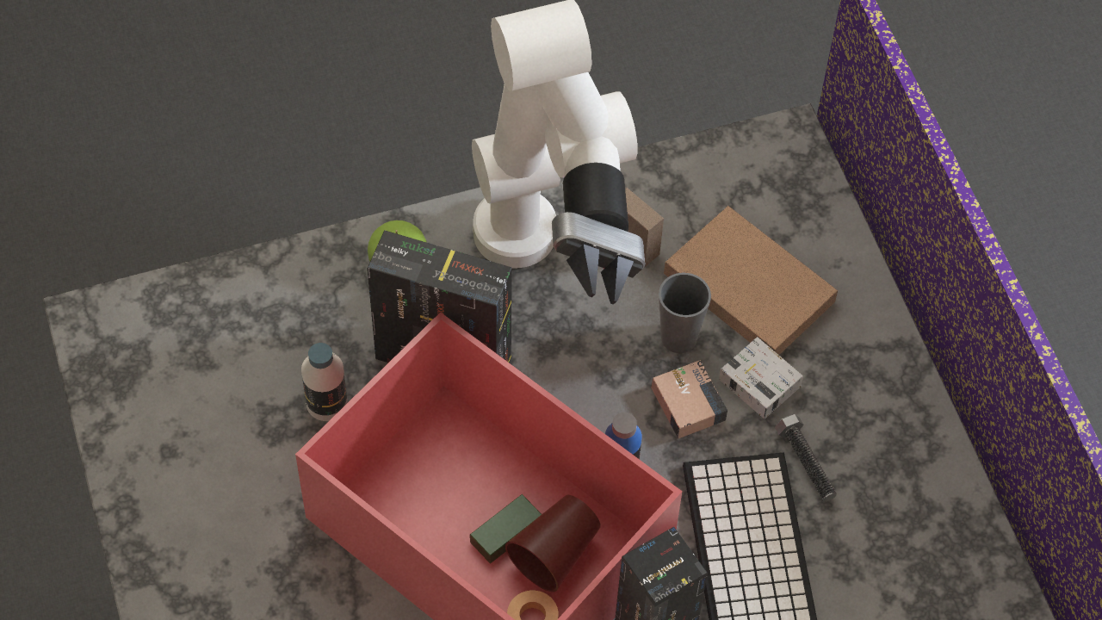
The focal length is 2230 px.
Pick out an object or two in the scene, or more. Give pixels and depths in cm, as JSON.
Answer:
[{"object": "cup", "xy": [554, 542], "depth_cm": 269.2}, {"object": "box", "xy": [434, 289], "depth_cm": 271.6}]

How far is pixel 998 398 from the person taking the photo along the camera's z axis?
9.168ft

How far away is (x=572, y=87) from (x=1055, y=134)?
1.709 meters

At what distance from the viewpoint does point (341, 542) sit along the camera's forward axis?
2.765 meters

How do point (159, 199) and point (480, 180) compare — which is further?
point (159, 199)

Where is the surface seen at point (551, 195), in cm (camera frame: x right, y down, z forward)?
(0.1, -15.6, 305.5)

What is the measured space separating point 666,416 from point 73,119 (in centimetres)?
158.0

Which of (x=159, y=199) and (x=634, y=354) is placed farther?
(x=159, y=199)

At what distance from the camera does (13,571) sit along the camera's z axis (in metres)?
3.536

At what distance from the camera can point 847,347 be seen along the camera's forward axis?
293.9 centimetres

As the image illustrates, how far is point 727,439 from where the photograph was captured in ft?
9.394

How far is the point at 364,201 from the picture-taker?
3.918m

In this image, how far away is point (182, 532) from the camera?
2.779 meters

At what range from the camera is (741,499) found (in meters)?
2.803

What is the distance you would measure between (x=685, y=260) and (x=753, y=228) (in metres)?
0.107

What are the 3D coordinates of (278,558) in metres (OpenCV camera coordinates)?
(-0.337, 0.307, 2.763)

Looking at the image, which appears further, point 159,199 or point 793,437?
point 159,199

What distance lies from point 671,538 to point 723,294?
1.570ft
